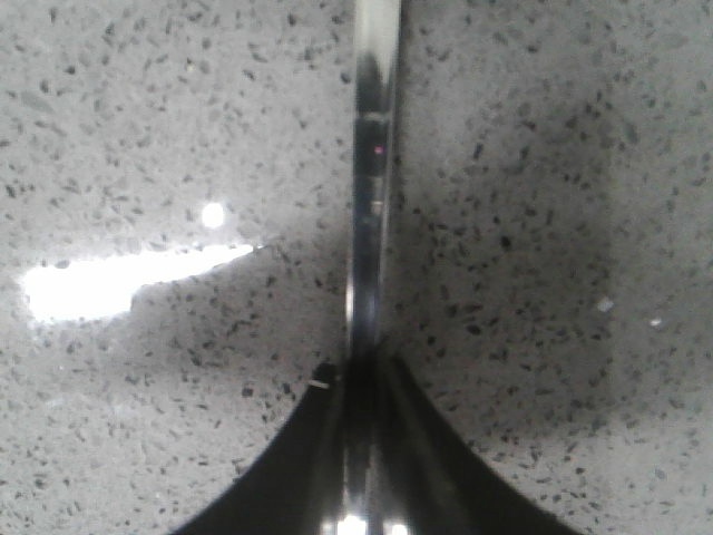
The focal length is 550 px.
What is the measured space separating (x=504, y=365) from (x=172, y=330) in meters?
0.075

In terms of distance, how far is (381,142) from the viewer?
0.111 m

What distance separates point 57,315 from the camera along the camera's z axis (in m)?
0.120

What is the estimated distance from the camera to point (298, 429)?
0.281 ft

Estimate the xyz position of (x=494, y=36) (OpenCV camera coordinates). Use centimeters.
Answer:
(2.8, -4.3, 10.8)

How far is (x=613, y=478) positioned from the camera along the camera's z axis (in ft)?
0.436

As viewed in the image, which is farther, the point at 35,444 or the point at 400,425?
the point at 35,444

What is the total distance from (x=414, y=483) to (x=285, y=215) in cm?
6.1

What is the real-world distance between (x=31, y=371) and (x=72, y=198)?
0.041 metres

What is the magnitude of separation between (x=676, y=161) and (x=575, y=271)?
0.030 m

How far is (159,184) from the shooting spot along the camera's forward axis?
113mm

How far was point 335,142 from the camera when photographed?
0.112 m

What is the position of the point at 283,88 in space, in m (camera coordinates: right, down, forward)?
(-0.014, -0.033, 0.109)

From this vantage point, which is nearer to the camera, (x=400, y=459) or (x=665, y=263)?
(x=400, y=459)

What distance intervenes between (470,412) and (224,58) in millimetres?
94

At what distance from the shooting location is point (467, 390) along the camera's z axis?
126 millimetres

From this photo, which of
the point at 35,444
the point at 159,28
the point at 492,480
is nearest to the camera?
the point at 492,480

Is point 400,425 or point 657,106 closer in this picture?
point 400,425

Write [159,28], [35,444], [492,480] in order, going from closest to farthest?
[492,480] → [159,28] → [35,444]

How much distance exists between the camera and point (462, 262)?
0.390 feet

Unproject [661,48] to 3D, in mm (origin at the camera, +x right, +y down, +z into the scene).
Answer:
(61, -41, 109)

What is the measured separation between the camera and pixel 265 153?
0.368ft

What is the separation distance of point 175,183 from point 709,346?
123mm
